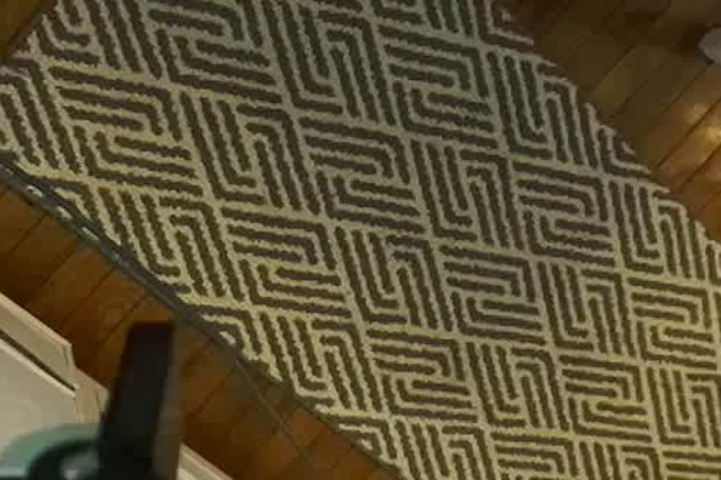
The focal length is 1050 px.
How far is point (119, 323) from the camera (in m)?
1.430
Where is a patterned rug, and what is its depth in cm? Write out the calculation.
Location: (281, 97)
Edge pixels: (297, 394), (566, 82)
Apparent size = √((566 − 297)² + (394 − 82)²) = 412 px
Real size ≈ 59.1 cm
Distance from the camera = focal length × real size ÷ apparent size = 1050 × 59.1 ÷ 412 = 150.6 cm
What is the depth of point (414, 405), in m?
1.586
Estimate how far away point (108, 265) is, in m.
1.403
